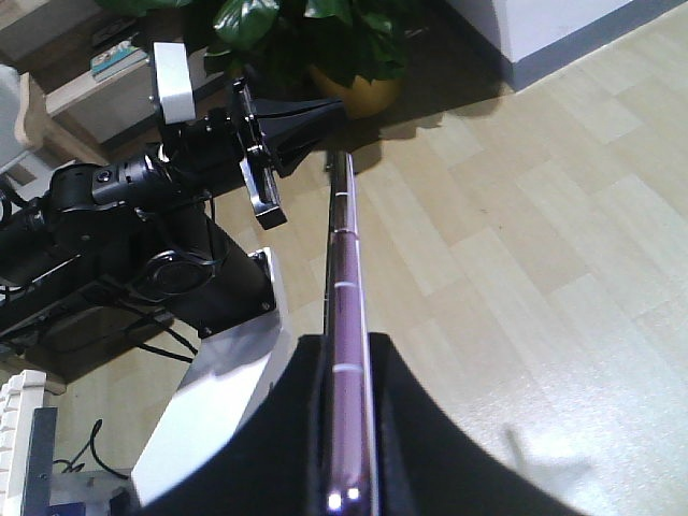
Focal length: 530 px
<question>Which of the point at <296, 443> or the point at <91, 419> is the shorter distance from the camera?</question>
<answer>The point at <296, 443>.</answer>
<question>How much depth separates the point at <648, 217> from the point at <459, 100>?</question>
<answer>0.42 m.</answer>
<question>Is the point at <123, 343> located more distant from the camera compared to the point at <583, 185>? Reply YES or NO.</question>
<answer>YES.</answer>
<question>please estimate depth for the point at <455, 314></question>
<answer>1.34 m.</answer>
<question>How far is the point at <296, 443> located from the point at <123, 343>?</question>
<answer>1.74 m.</answer>
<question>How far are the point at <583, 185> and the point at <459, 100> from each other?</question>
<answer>0.51 m.</answer>
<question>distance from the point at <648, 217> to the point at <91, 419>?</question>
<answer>1.59 m.</answer>
